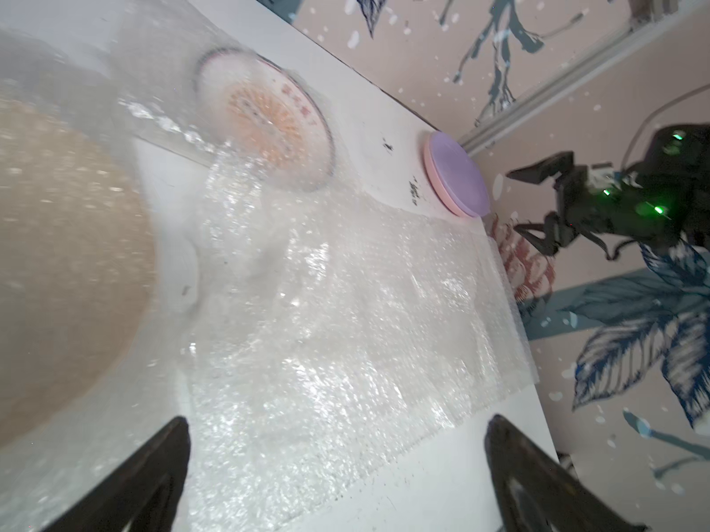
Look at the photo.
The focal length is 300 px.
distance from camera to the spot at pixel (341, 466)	27.8 centimeters.
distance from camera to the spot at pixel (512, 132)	79.8 centimeters.
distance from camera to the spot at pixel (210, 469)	20.6 centimeters.
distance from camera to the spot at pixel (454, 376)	45.1 centimeters.
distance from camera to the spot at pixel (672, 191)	37.2 centimeters.
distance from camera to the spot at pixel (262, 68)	35.1 centimeters.
